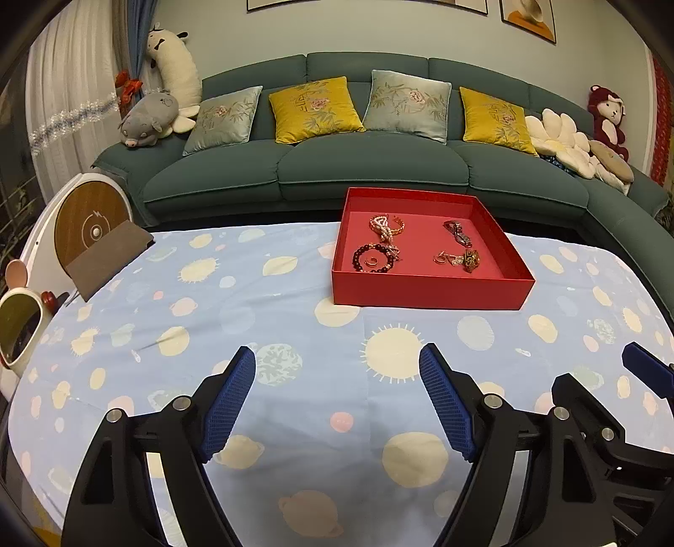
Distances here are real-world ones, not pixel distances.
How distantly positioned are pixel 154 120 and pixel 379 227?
49.49 inches

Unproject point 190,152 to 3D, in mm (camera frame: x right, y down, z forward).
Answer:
(-799, -704, 1114)

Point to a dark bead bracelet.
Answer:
[374, 258]

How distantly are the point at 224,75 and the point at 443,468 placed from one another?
6.370ft

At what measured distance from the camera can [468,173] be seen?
817 millimetres

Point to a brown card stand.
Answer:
[110,257]

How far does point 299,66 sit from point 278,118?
45.0 cm

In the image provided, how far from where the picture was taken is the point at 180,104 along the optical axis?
1154mm

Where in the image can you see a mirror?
(19, 328)

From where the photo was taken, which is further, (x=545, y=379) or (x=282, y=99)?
(x=282, y=99)

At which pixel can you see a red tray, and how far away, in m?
[426, 290], 0.269 m

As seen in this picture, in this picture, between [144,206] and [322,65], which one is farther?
[322,65]

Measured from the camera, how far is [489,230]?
1.201 feet

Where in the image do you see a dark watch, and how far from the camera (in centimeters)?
[457, 232], 39.7 centimeters

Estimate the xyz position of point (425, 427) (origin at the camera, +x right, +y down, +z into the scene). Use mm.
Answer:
(73, 122, 187)

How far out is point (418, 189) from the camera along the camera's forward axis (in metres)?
0.847

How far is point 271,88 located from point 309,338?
1.501 meters

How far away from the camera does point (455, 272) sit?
33.3cm

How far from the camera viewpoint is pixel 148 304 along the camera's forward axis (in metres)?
0.307

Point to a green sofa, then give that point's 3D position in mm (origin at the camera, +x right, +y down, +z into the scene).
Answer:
(362, 168), at (84, -393, 837)

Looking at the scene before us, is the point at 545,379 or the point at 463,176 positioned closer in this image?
the point at 545,379

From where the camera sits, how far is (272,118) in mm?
1150

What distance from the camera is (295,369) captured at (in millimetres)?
238
